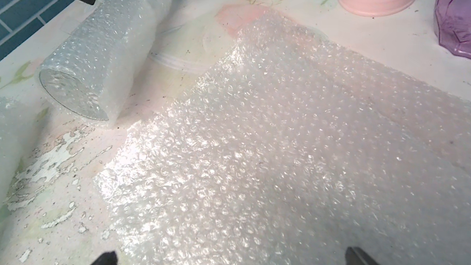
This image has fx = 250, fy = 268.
What is the up/down distance the TCP must travel in the tool frame to align with the bubble wrap roll seen at (88, 73)? Roughly is fine.
Up: 1cm
Camera distance of the bubble wrap roll seen at (88, 73)?
Options: 27cm | 14cm
27cm
What is the depth gap between the gripper fingertips and the bubble wrap sheet seen at (310, 154), along the approach direction only?
Options: 21cm | 13cm | 8cm | 32cm
13cm
How far must I translate sideways so my jaws align with the bubble wrap sheet seen at (310, 154)?
Options: left: 8cm | right: 8cm
right: 8cm
